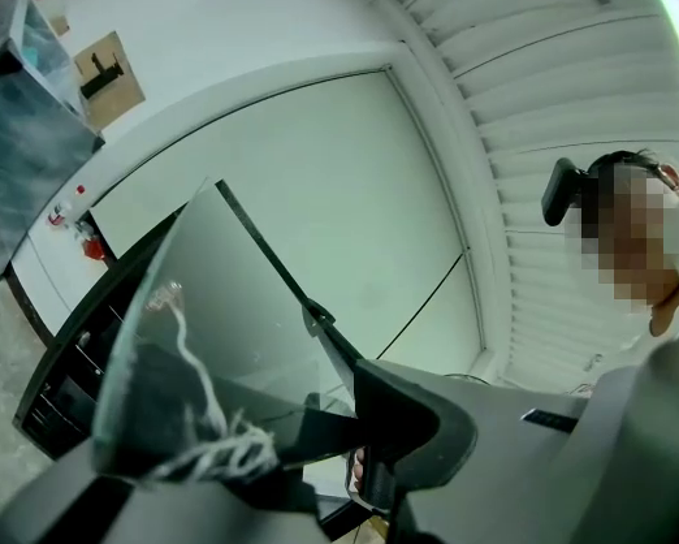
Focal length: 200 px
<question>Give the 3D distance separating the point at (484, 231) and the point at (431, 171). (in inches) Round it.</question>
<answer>29</answer>
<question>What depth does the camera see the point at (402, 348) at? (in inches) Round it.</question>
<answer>60</answer>
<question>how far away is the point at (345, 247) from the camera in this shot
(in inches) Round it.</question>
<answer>45</answer>
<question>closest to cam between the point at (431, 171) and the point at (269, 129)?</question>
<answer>point at (269, 129)</answer>
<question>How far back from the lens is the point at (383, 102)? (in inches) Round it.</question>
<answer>44</answer>
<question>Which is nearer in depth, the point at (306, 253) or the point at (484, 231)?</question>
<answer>point at (306, 253)</answer>
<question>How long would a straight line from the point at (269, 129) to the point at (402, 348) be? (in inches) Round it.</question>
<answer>68</answer>
